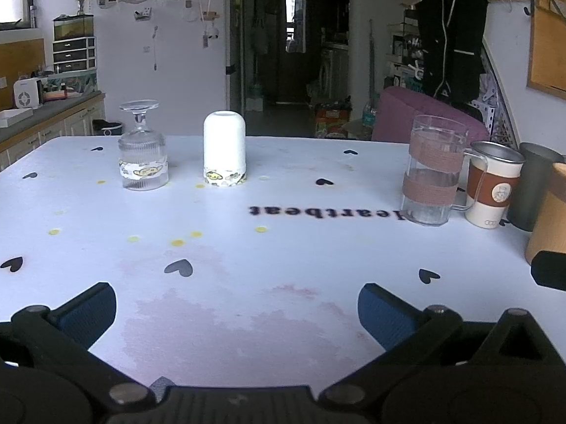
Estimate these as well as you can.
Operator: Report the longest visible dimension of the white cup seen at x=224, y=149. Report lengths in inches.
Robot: 4.1 inches
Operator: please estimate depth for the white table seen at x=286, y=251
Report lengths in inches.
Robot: 14.5 inches
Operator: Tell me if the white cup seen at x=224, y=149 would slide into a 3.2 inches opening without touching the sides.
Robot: Yep
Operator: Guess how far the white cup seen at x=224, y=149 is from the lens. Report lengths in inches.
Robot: 19.5 inches
